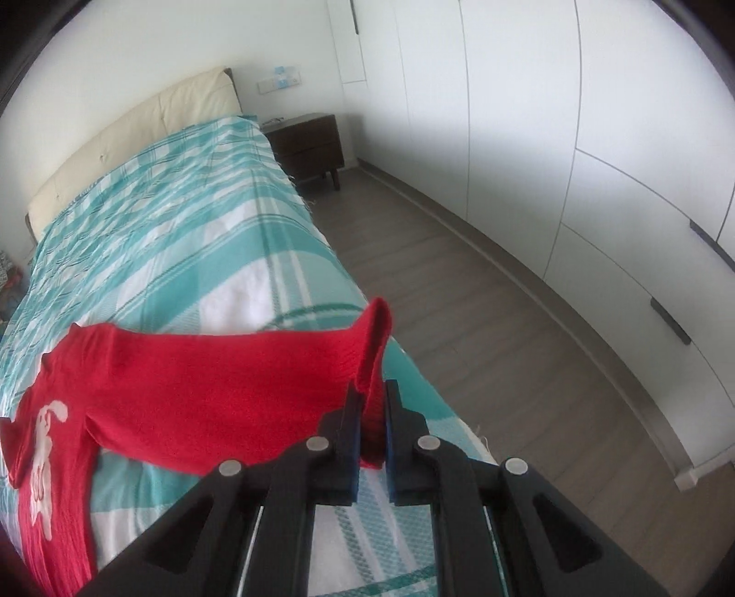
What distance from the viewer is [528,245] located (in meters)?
0.756

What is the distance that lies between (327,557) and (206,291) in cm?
24.1

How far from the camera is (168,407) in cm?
15.2

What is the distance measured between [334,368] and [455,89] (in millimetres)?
970

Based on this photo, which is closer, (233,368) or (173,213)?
(233,368)

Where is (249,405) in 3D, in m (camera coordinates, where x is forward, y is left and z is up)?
(0.144, 0.069, -0.050)

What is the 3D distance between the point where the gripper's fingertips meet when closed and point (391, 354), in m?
0.056

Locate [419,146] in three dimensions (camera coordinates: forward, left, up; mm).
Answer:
(1041, -208, 727)

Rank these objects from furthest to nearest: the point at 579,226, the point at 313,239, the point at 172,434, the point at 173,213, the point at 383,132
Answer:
the point at 383,132, the point at 579,226, the point at 173,213, the point at 313,239, the point at 172,434

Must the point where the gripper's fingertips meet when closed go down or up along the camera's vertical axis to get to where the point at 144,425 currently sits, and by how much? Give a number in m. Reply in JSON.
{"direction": "down", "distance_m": 0.042}

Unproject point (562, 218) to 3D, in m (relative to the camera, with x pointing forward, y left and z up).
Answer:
(0.582, -0.503, 0.256)

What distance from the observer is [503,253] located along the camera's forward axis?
88.7cm

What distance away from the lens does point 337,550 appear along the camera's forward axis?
0.105 m

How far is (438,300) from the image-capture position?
88.1 centimetres

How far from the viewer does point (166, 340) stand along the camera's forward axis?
0.201m

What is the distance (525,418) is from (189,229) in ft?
2.626

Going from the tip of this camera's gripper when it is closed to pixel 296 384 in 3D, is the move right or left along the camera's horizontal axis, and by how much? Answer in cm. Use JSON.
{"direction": "left", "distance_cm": 4.2}

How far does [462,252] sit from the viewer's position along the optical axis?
100.9 centimetres

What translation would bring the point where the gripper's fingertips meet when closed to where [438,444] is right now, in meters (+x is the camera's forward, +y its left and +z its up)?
(-0.055, -0.019, 0.000)

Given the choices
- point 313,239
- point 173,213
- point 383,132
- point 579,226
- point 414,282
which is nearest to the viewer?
point 313,239

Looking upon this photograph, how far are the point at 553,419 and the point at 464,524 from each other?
71.5cm

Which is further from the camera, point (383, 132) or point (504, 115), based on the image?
point (383, 132)

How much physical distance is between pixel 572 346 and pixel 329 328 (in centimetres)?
79.3

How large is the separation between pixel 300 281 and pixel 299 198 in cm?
23.9

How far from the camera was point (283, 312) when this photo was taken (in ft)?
0.643

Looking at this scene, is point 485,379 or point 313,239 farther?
point 485,379

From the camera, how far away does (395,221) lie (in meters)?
1.219
